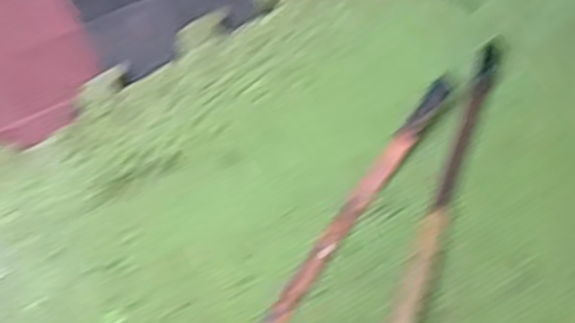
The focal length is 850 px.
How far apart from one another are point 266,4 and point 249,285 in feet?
0.700

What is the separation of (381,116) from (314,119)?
1.75 inches

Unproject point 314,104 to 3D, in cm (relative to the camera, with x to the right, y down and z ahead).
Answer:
(1.9, -3.8, 57.2)

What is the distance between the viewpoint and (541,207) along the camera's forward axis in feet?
1.694

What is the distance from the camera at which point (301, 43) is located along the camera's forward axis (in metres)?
0.598

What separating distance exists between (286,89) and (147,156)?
103 mm

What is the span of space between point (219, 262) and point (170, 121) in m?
0.108

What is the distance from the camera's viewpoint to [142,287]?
546mm

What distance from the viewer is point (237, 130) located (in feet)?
1.881

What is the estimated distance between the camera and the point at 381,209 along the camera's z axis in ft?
1.734

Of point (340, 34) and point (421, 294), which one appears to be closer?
point (421, 294)

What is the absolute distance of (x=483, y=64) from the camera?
571 millimetres

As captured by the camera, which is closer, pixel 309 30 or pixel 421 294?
pixel 421 294

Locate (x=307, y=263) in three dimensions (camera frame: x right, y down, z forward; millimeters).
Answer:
(12, 62, 525)

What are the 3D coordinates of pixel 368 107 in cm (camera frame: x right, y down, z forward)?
(5.4, -3.6, 56.0)

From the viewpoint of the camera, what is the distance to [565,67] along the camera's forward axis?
0.575 metres

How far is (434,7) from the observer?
601 millimetres

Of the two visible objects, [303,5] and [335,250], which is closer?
[335,250]

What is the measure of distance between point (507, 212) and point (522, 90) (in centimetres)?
9.4

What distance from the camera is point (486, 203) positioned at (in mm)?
521

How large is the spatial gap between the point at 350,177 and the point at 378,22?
0.121 m
